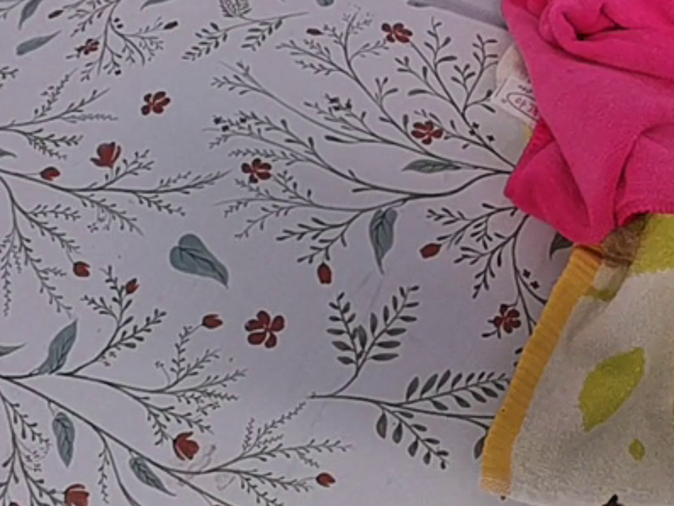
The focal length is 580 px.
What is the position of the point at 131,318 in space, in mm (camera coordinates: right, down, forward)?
(-91, 29, 245)

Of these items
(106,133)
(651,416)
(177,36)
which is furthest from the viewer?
(177,36)

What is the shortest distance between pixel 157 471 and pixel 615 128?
0.780 feet

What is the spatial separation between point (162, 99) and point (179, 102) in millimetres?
10

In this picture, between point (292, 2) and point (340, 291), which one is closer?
point (340, 291)

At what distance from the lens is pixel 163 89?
0.990ft

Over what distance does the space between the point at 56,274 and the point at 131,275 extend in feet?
0.13

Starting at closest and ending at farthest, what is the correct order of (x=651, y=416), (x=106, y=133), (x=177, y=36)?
(x=651, y=416), (x=106, y=133), (x=177, y=36)

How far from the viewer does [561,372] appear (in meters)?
0.23

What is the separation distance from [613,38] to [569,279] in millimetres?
131

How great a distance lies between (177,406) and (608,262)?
7.83 inches

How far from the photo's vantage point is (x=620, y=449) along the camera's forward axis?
22.4 centimetres

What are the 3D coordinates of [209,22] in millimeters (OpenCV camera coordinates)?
(-77, -139, 326)

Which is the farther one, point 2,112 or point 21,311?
point 2,112

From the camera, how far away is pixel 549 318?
237 millimetres

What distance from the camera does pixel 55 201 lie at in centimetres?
26.9

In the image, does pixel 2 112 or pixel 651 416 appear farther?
pixel 2 112

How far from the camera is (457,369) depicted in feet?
0.79

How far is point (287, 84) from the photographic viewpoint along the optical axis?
1.003ft

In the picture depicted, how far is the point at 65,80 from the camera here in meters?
0.30

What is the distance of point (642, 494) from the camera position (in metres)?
0.21

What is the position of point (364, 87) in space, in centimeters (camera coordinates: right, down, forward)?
(1.5, -9.0, 30.6)

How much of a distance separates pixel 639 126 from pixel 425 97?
0.401ft
